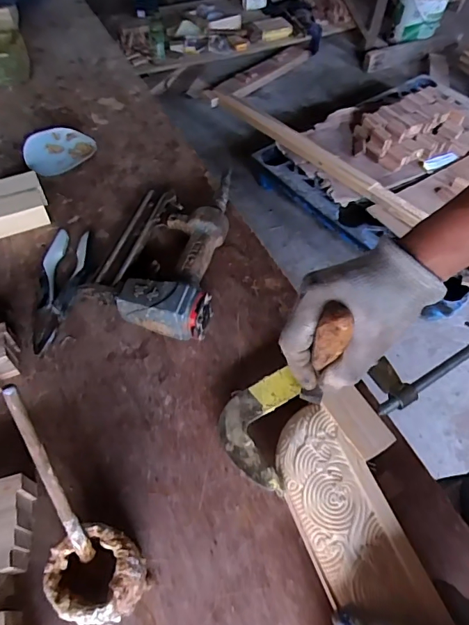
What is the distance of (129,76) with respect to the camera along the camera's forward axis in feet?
2.788

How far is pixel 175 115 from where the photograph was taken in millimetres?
1876

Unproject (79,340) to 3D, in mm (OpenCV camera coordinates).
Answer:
(-190, 35, 529)

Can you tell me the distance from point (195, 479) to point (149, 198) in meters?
0.392

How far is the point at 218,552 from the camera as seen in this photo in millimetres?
410

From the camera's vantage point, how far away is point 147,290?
514mm

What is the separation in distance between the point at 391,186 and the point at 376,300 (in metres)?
1.462

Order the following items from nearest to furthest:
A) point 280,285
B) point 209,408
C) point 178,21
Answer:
1. point 209,408
2. point 280,285
3. point 178,21

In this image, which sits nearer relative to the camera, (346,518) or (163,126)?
(346,518)

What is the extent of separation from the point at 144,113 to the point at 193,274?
41.0 centimetres

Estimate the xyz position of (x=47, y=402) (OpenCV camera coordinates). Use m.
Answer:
(-0.207, 0.100, 0.479)

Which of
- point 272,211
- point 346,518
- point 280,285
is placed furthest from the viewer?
point 272,211

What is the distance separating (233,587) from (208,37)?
2.244 metres

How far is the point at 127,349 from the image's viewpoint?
20.83 inches

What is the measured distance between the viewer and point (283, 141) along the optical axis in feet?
5.758

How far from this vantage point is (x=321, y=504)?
15.70 inches

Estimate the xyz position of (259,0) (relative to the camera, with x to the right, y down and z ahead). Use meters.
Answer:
(0.133, -1.685, 2.330)

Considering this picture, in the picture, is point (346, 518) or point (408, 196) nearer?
point (346, 518)

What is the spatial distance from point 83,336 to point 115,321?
42mm

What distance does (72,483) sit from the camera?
437 millimetres

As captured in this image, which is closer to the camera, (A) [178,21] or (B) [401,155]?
(B) [401,155]

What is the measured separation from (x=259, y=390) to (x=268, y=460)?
7.3 centimetres

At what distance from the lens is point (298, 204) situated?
1650 millimetres
